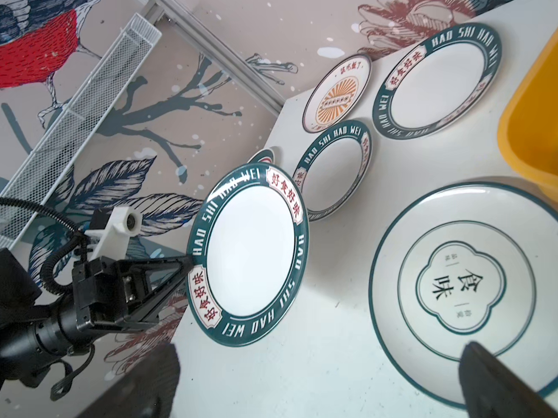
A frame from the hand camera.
**Question:** Which object has the greater depth, point (272, 245) or point (337, 149)?
**Answer:** It would be point (337, 149).

**Question:** depth of point (549, 60)
Roughly is fine.
**Answer:** It's roughly 187 millimeters from the lens.

**Question:** By what amount is point (152, 116) deeper than point (203, 318)? Roughly is fine.
**Answer:** Roughly 369 millimeters.

**Question:** From the camera's point of view, is point (418, 51) more than 180 millimeters away? (Y/N)
**Answer:** Y

**Question:** Work out how far point (535, 25) is from the camera's viewpoint. Roughly is fine.
**Answer:** 281 millimeters from the camera.

